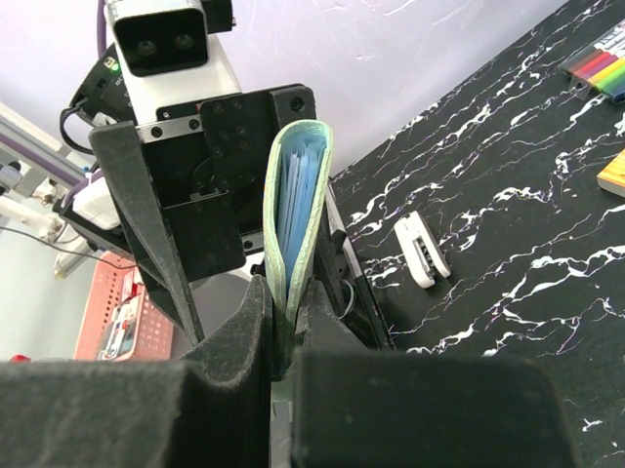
depth reading for the card holder near 294,184 - 0.139 m
depth to the surface at 440,70 - 0.703 m
depth at the surface at 196,57 - 0.223 m
